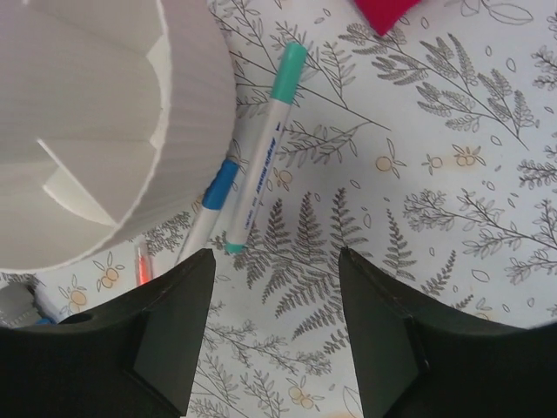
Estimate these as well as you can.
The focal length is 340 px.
will need to grip the teal cap at (289, 74), how wide is it
Tell me briefly.

Around 12 millimeters, I'd say.

The teal cap at (289, 74) length? Tell me briefly.

I'd put the teal cap at (289, 74) at 30 millimeters.

Let me know the depth of the blue cap at (215, 196). Tell me briefly.

202 millimeters, roughly.

